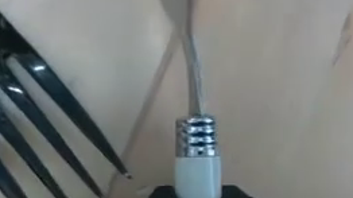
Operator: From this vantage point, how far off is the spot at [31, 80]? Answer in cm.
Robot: 9.2
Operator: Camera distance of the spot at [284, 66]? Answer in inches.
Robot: 4.1
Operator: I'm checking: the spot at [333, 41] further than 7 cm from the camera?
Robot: yes
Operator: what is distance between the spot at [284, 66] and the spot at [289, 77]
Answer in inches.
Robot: 0.1
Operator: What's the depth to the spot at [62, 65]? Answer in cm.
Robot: 9.4
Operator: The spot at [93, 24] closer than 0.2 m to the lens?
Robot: yes
